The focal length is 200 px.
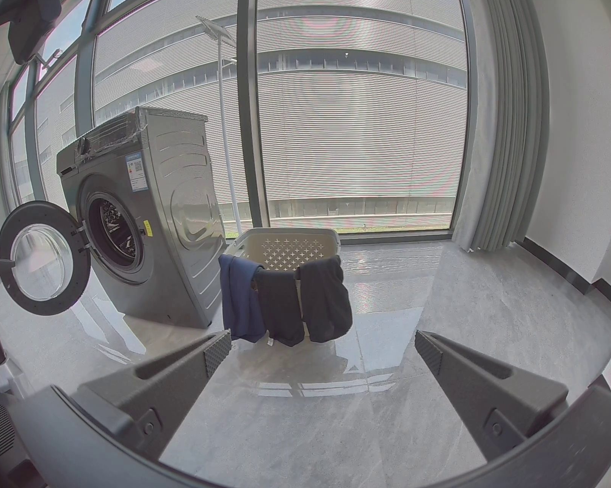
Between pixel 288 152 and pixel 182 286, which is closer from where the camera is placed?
pixel 182 286

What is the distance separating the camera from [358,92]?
0.95 meters

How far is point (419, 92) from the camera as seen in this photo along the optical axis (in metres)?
0.92

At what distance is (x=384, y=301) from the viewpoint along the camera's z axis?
2.825 ft

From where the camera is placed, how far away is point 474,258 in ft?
3.44

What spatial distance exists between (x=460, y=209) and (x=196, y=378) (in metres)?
1.73

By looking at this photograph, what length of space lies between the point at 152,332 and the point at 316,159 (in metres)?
1.29

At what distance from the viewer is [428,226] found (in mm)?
1383

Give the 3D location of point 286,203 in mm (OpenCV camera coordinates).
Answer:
(-128, -277, 1312)

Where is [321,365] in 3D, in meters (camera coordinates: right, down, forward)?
(0.052, 0.422, 0.620)

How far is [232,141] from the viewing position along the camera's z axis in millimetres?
1079

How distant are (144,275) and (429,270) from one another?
1.39m

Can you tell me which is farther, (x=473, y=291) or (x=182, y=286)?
(x=473, y=291)

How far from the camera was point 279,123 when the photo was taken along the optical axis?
3.484ft

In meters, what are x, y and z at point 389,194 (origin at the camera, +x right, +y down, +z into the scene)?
(0.583, -0.344, 1.267)

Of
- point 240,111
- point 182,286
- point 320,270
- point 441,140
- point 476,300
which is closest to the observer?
point 320,270

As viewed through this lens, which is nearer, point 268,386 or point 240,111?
point 268,386

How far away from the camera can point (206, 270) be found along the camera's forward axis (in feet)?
2.58

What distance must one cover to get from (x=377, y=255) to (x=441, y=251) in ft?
1.54

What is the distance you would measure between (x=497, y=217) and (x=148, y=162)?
71.22 inches

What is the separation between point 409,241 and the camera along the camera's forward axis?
1328mm

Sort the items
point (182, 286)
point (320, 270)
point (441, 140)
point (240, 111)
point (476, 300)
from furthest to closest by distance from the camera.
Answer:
1. point (441, 140)
2. point (240, 111)
3. point (476, 300)
4. point (182, 286)
5. point (320, 270)

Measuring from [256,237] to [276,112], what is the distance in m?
0.79
